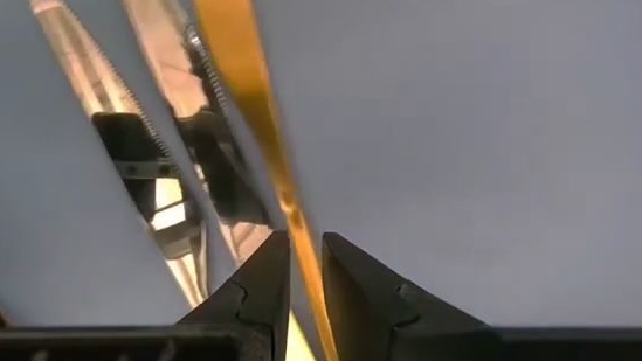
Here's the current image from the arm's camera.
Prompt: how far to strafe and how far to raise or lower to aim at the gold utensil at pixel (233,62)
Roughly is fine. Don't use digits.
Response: Left: two centimetres, up: five centimetres

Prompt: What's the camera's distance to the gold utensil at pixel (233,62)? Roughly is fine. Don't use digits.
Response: Eleven centimetres

